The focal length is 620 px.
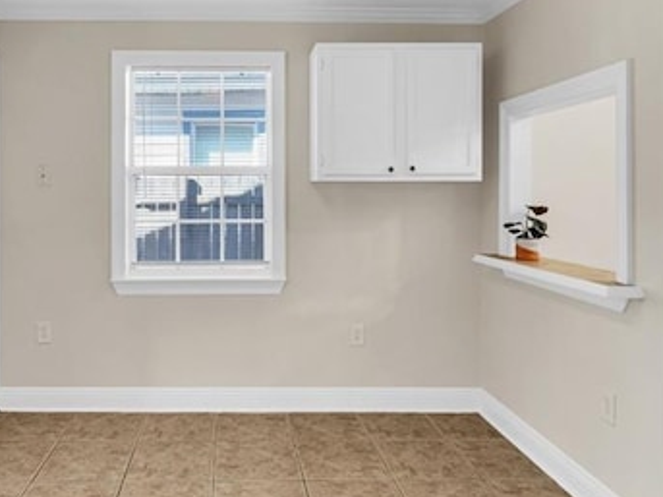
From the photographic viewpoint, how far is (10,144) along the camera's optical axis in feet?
11.5

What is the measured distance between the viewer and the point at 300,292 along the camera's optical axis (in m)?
3.88

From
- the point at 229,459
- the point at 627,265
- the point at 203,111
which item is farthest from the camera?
the point at 203,111

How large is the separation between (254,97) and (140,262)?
1.27 m

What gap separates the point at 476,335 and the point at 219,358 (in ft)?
5.31

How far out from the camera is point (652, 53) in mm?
2449

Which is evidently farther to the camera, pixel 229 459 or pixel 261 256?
pixel 261 256

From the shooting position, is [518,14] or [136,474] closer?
[136,474]

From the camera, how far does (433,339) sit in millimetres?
4039

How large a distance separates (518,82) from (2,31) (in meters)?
3.04

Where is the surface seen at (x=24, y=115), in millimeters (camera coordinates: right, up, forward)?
(-1886, 818, 3502)

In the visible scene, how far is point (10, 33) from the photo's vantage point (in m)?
3.44

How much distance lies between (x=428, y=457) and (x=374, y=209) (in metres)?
1.44

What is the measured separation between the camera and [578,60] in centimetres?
294

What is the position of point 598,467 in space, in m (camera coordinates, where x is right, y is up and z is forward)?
(1.10, -0.91, 2.88)

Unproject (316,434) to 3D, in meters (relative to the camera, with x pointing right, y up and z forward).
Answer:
(-0.11, -1.04, 3.57)

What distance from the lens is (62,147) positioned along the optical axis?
140 inches

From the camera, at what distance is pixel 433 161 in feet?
11.9

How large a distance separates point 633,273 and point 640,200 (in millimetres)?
286

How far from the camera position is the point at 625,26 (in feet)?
8.52

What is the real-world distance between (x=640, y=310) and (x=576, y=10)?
1368 millimetres

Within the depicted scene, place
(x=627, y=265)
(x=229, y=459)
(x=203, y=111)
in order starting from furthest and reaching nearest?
(x=203, y=111) > (x=229, y=459) > (x=627, y=265)
